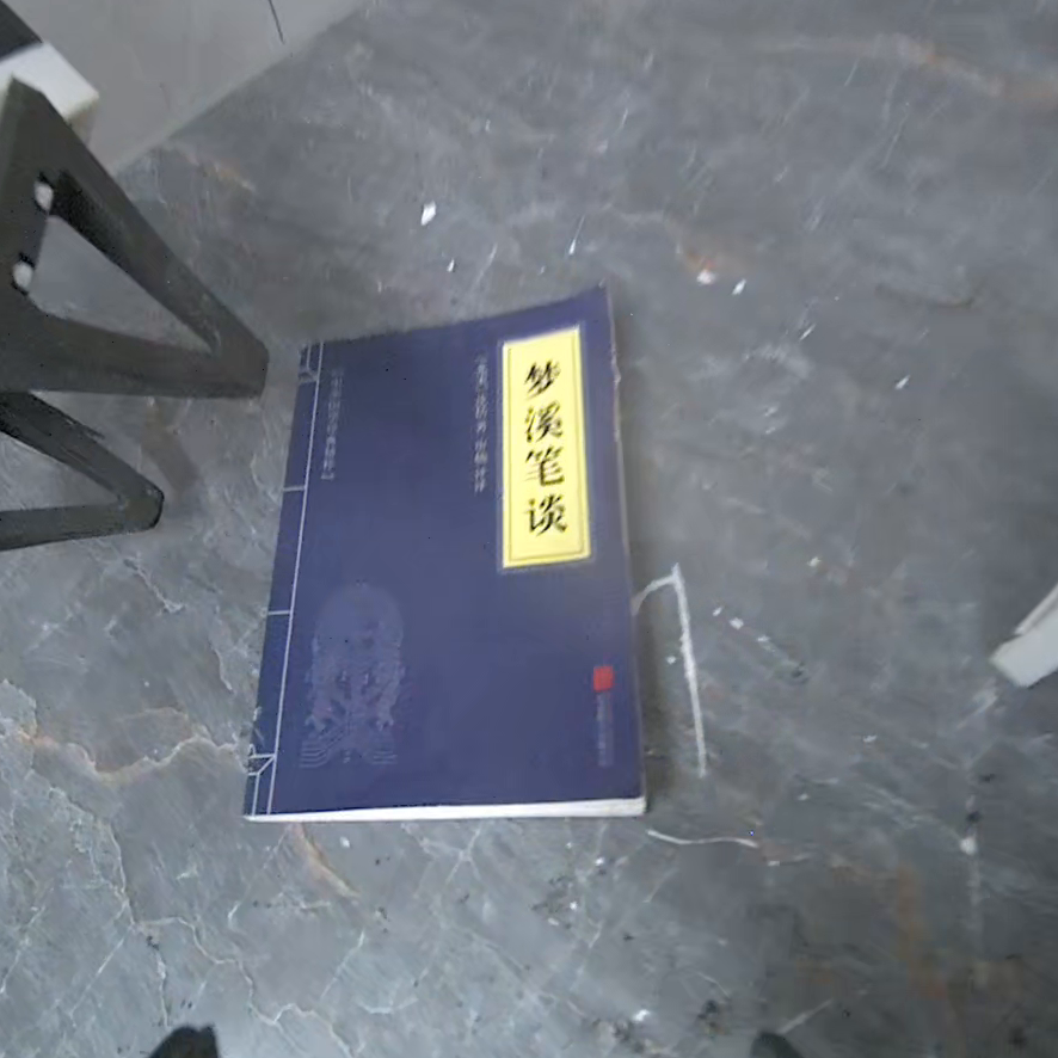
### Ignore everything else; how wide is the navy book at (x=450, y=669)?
I'd put it at 12.8cm.

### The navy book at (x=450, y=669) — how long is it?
Probably 18.4cm.

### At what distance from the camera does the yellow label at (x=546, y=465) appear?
It's 29.1cm away.

